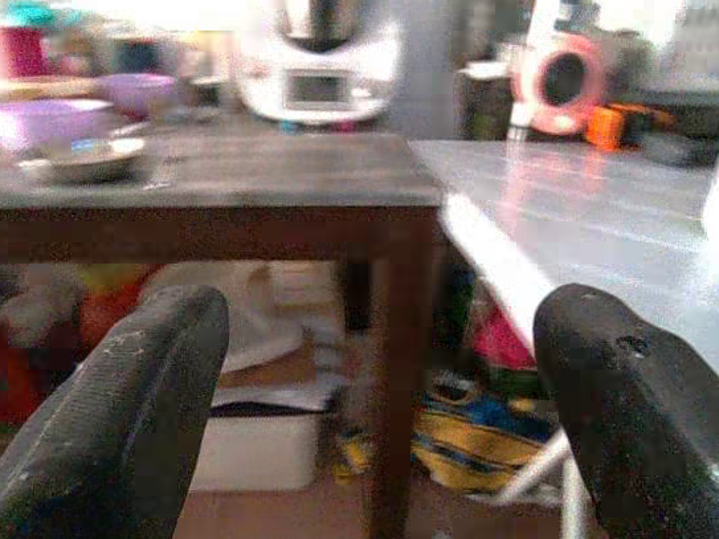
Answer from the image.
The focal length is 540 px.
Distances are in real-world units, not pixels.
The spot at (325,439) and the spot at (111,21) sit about 96.5 centimeters from each other.
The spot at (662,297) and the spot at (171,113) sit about 90.5 centimeters from each other.
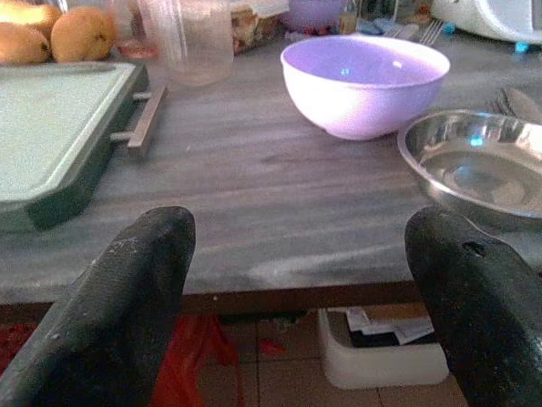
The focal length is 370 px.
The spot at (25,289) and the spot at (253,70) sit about 35.7 centimeters from each other.
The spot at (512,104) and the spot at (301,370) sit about 71.5 centimeters from each other.
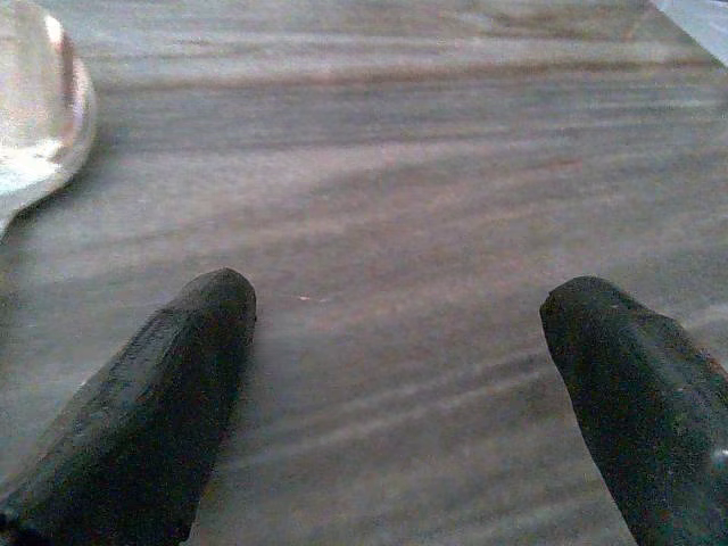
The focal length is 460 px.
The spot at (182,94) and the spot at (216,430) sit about 11.5 centimeters from each other.
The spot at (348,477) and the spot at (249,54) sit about 15.3 centimeters from each other.
